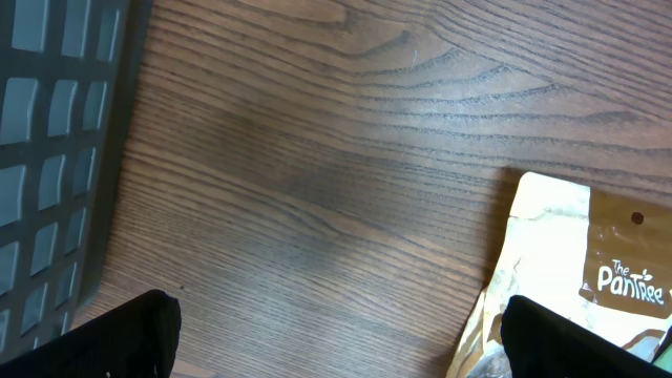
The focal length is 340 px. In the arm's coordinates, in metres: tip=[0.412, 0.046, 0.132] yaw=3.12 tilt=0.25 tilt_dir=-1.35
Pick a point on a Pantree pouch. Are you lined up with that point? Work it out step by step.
Pantree pouch: at (584, 261)
Spot straight below the gripper: (348, 195)
Gap right in the image ~ 0.137 m
Gap up in the image ~ -0.027 m
Image right, in the arm's axes = (cos(yaw), sin(yaw)) = (cos(3.12), sin(3.12)) = (-1.000, 0.022)
Image up, in the arm's axes = (-sin(yaw), cos(yaw)) = (-0.022, -1.000)
Move = gap right * image right + gap up * image up = 0.137 * (-1.000, 0.022) + (-0.027) * (-0.022, -1.000) = (-0.136, 0.030) m
Target = tip + move = (0.412, 0.046) + (-0.136, 0.030) = (0.276, 0.076) m
Length of the move = sqrt((-0.136)**2 + 0.030**2) = 0.139 m
Lined up (within 0.02 m)? 0.139 >= 0.02, so no
